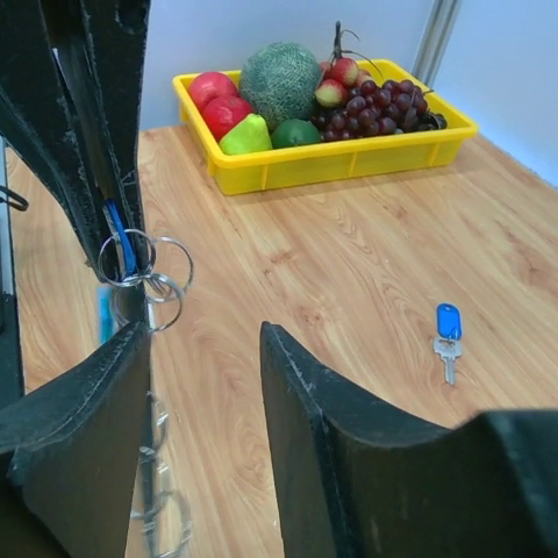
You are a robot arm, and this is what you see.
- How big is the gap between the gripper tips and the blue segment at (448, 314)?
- 0.43 m in a straight line.
